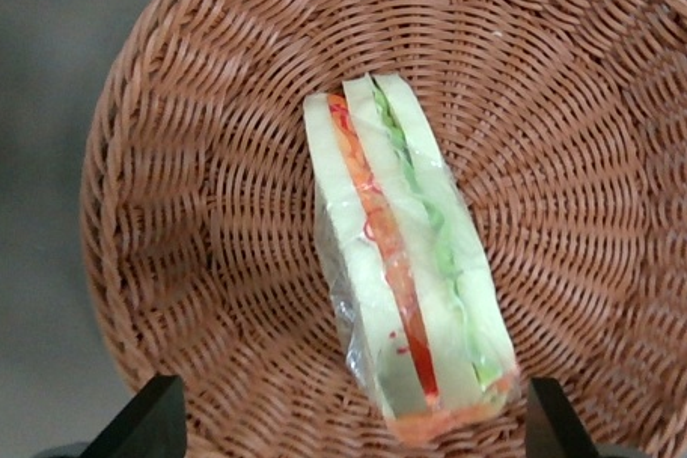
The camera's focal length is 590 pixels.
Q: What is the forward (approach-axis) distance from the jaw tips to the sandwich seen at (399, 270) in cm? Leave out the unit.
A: 4.0
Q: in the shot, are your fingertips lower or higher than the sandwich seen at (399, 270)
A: lower
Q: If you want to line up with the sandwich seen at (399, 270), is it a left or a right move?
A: right
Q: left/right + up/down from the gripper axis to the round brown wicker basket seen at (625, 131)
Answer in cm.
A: right by 11.9 / up by 6.5
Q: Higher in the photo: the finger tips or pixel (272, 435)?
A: the finger tips
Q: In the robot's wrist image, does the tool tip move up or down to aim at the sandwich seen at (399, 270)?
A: up
